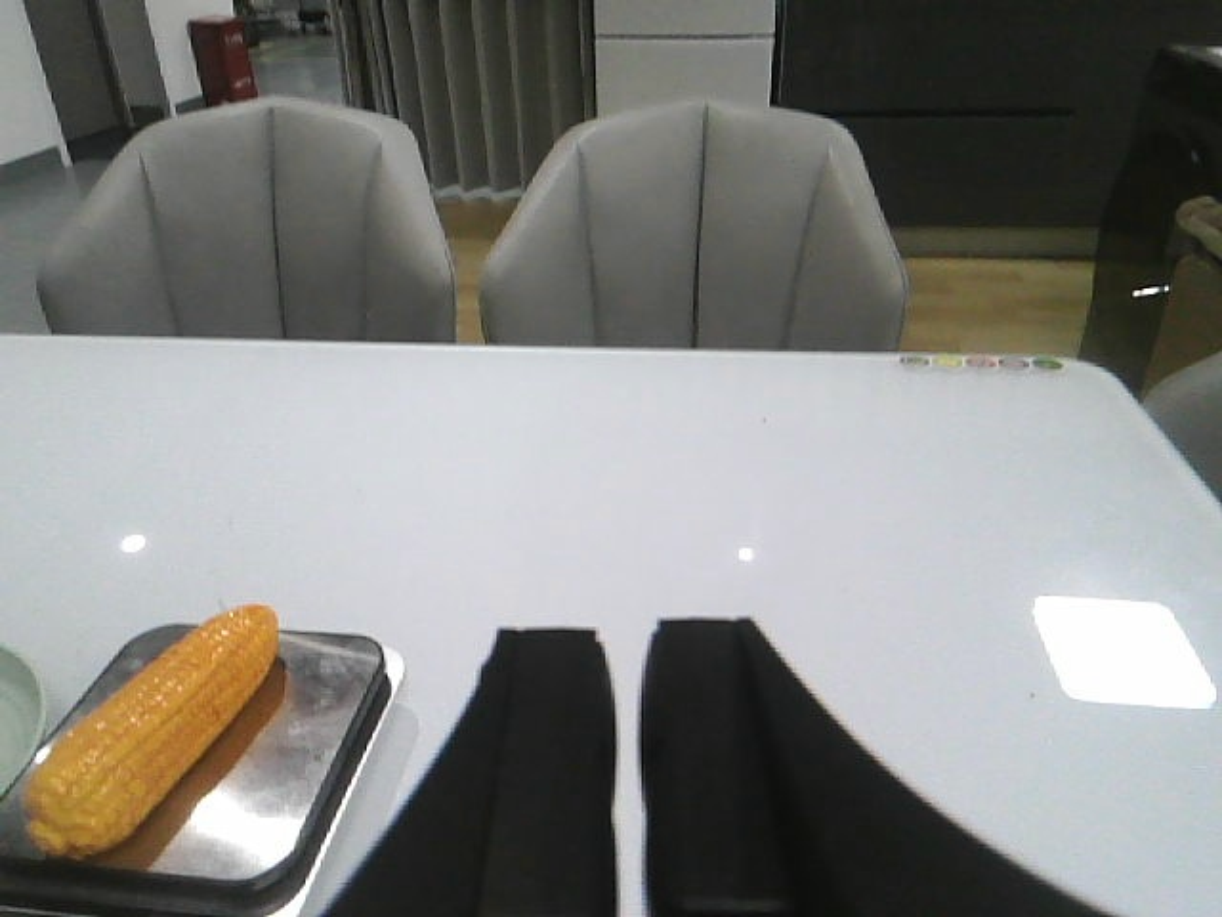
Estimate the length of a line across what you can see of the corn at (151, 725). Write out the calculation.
Physical size ~ 4.3 cm
Edges: (116, 693), (193, 762)
Size in pixels = sqrt((193 - 116)**2 + (762 - 693)**2) = 103 px
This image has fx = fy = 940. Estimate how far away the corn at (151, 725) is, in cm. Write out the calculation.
Depth = focal length * physical size / size in pixels = 940 * 4.3 / 103 = 39.2 cm
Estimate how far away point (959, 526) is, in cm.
61.6
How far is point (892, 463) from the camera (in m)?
0.69
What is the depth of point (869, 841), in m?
0.07
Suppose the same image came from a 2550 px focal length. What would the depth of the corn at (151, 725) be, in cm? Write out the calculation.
Depth = focal length * physical size / size in pixels = 2550 * 4.3 / 103 = 106.5 cm
